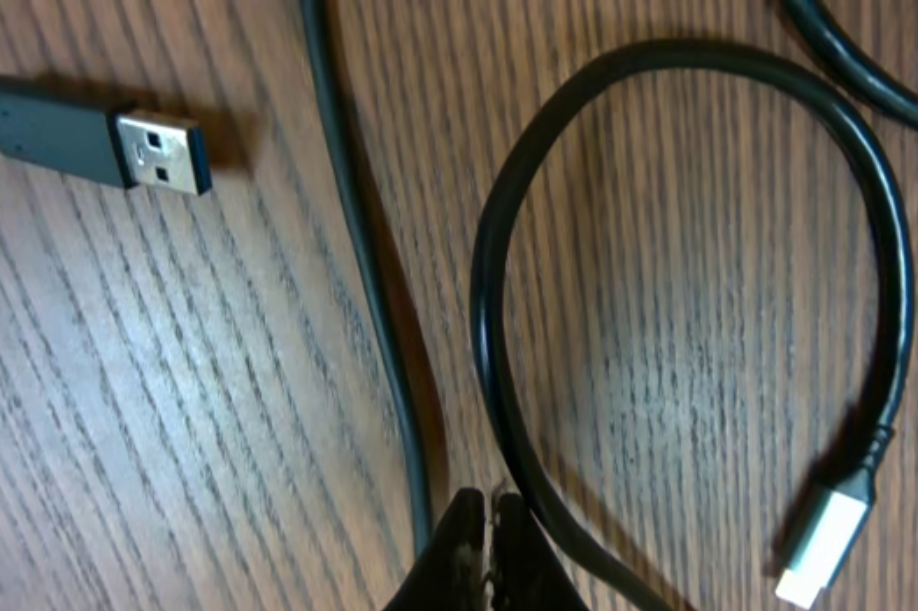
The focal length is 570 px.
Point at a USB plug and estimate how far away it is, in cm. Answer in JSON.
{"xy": [120, 146], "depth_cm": 9.6}
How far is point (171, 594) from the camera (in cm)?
12.7
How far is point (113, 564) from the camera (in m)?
0.125
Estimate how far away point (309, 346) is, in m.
0.113
